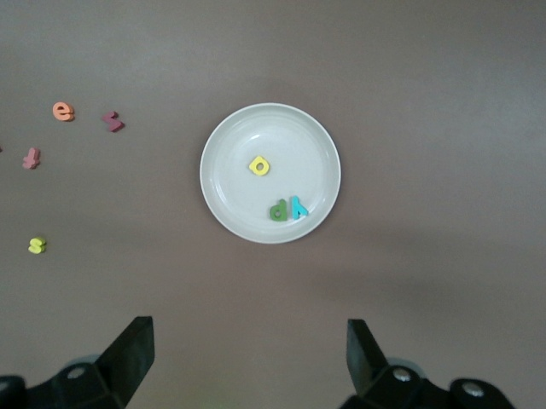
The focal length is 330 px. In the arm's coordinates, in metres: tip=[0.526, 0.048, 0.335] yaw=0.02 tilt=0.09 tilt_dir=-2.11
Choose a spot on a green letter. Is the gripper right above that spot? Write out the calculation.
Green letter: at (280, 210)
Going straight down, the gripper lands at: (275, 203)
Gap right in the image ≈ 0.007 m
Gap up in the image ≈ -0.011 m
Image right, in the arm's axes = (cos(yaw), sin(yaw)) = (cos(0.02), sin(0.02)) = (1.000, 0.020)
Image up, in the arm's axes = (-sin(yaw), cos(yaw)) = (-0.020, 1.000)
Move = gap right × image right + gap up × image up = 0.007 × (1.000, 0.020) + (-0.011) × (-0.020, 1.000) = (0.007, -0.011) m
New position = tip + move = (0.526, 0.048) + (0.007, -0.011) = (0.533, 0.037) m
Distance to move = √(0.007² + (-0.011)²) = 0.013 m
Lined up (within 0.02 m)? 0.013 < 0.02, so yes
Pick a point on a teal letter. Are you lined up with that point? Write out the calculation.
Teal letter: at (297, 207)
Going straight down, the gripper lands at: (275, 203)
Gap right in the image ≈ 0.032 m
Gap up in the image ≈ -0.006 m
Image right, in the arm's axes = (cos(yaw), sin(yaw)) = (cos(0.02), sin(0.02)) = (1.000, 0.020)
Image up, in the arm's axes = (-sin(yaw), cos(yaw)) = (-0.020, 1.000)
Move = gap right × image right + gap up × image up = 0.032 × (1.000, 0.020) + (-0.006) × (-0.020, 1.000) = (0.032, -0.005) m
New position = tip + move = (0.526, 0.048) + (0.032, -0.005) = (0.558, 0.043) m
Distance to move = √(0.032² + (-0.005)²) = 0.032 m
Lined up (within 0.02 m)? 0.032 ≥ 0.02, so no
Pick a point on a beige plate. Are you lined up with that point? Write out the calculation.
Beige plate: at (223, 191)
Going straight down, the gripper lands at: (275, 203)
Gap right in the image ≈ -0.077 m
Gap up in the image ≈ 0.019 m
Image right, in the arm's axes = (cos(yaw), sin(yaw)) = (cos(0.02), sin(0.02)) = (1.000, 0.020)
Image up, in the arm's axes = (-sin(yaw), cos(yaw)) = (-0.020, 1.000)
Move = gap right × image right + gap up × image up = -0.077 × (1.000, 0.020) + 0.019 × (-0.020, 1.000) = (-0.077, 0.017) m
New position = tip + move = (0.526, 0.048) + (-0.077, 0.017) = (0.449, 0.065) m
Distance to move = √((-0.077)² + 0.017²) = 0.079 m
Lined up (within 0.02 m)? 0.079 ≥ 0.02, so no
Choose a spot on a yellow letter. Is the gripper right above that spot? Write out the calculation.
Yellow letter: at (260, 166)
Going straight down, the gripper lands at: (275, 203)
Gap right in the image ≈ -0.022 m
Gap up in the image ≈ 0.054 m
Image right, in the arm's axes = (cos(yaw), sin(yaw)) = (cos(0.02), sin(0.02)) = (1.000, 0.020)
Image up, in the arm's axes = (-sin(yaw), cos(yaw)) = (-0.020, 1.000)
Move = gap right × image right + gap up × image up = -0.022 × (1.000, 0.020) + 0.054 × (-0.020, 1.000) = (-0.023, 0.054) m
New position = tip + move = (0.526, 0.048) + (-0.023, 0.054) = (0.503, 0.102) m
Distance to move = √((-0.023)² + 0.054²) = 0.059 m
Lined up (within 0.02 m)? 0.059 ≥ 0.02, so no
